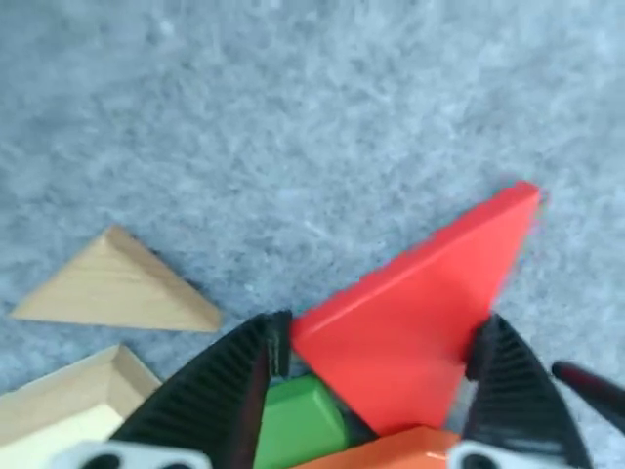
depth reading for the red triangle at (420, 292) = 0.102 m.
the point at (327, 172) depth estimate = 0.096 m.
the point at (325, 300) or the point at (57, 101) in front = The point at (57, 101).
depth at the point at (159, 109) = 0.088 m.
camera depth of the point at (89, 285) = 0.096 m.
